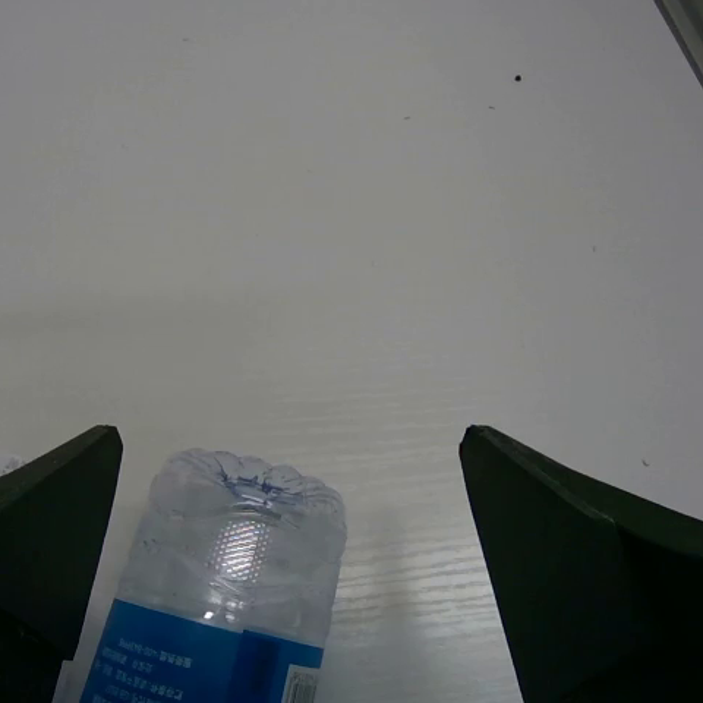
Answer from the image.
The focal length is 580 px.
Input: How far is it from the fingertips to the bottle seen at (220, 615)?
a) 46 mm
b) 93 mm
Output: a
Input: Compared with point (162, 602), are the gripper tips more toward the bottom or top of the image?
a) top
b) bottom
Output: a
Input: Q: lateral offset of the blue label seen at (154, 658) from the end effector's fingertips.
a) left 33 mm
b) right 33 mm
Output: a
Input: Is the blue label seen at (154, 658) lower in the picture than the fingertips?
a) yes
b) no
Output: a
